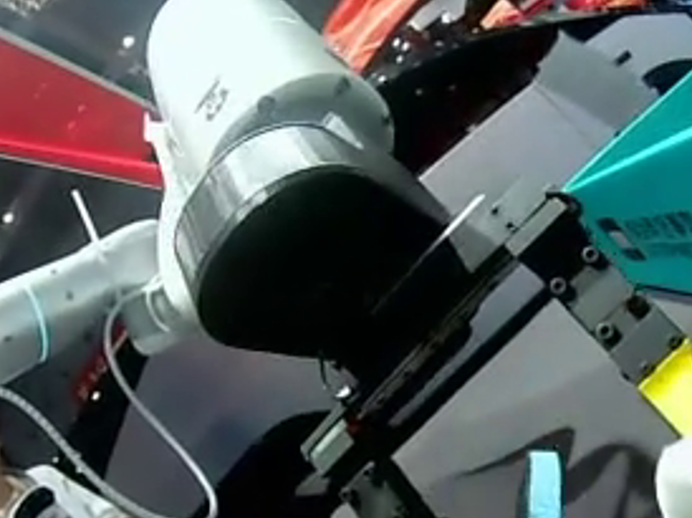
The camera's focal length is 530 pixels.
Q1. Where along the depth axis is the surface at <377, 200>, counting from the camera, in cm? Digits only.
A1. 15.4

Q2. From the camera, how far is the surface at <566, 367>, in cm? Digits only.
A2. 53.9

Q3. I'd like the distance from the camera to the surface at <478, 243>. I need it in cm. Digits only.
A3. 16.6

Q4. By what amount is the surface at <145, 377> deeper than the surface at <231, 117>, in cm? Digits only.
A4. 255.2

